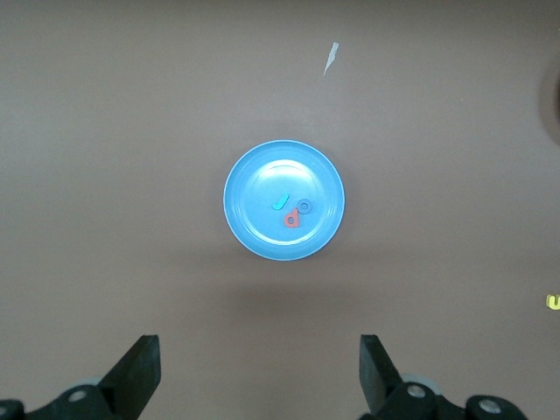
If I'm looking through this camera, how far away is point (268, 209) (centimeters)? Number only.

57.5

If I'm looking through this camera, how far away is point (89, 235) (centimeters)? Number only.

59.4

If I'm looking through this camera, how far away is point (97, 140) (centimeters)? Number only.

57.6

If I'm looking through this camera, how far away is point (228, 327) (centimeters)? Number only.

60.3

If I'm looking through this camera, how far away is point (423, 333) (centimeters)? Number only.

59.3

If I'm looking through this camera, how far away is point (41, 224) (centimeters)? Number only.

59.4

